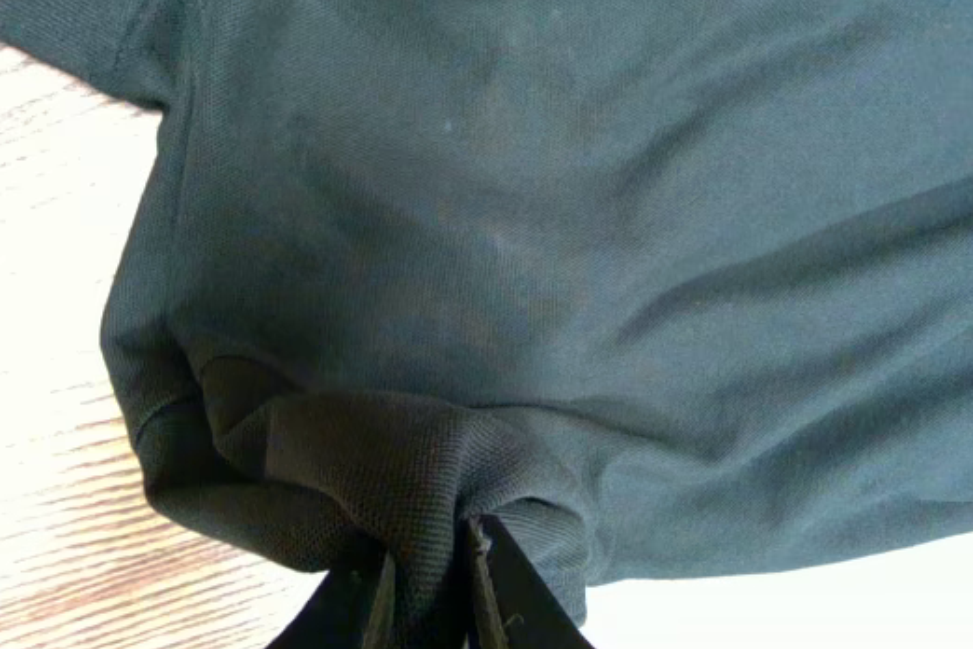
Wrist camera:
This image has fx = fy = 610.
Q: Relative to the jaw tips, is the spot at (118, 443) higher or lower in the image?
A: Higher.
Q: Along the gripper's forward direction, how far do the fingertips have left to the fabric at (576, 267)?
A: Approx. 10.6 centimeters.
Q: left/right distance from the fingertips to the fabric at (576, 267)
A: 4.3 centimeters to the right.
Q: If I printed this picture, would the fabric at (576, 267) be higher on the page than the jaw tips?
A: Yes.
